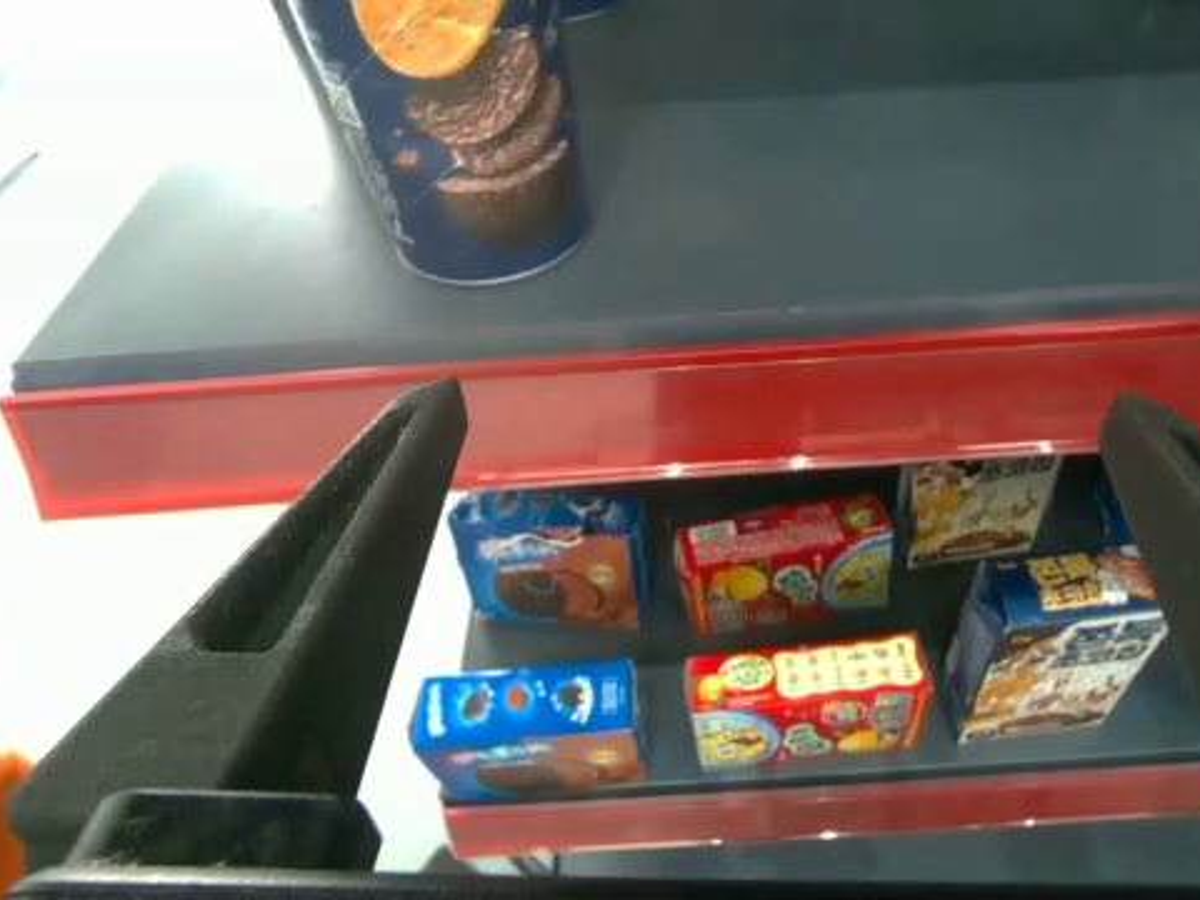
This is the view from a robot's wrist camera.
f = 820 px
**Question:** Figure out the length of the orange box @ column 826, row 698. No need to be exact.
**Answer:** End to end, the orange box @ column 826, row 698 spans about 15 centimetres.

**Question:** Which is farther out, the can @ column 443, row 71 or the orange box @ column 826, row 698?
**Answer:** Given the can @ column 443, row 71 and the orange box @ column 826, row 698, the farther one from the lens is the orange box.

